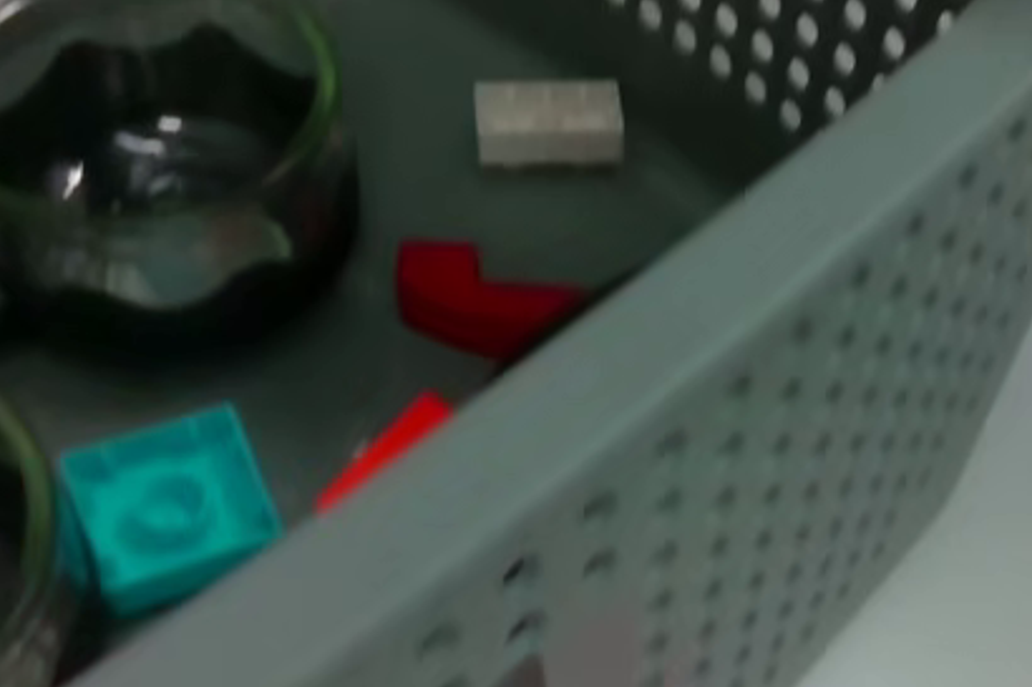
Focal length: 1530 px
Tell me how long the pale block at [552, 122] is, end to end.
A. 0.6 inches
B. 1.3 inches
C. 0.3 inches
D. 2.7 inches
B. 1.3 inches
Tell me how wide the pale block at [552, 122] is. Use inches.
0.7 inches
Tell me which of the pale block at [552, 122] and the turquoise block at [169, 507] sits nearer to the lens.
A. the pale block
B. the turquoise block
B. the turquoise block
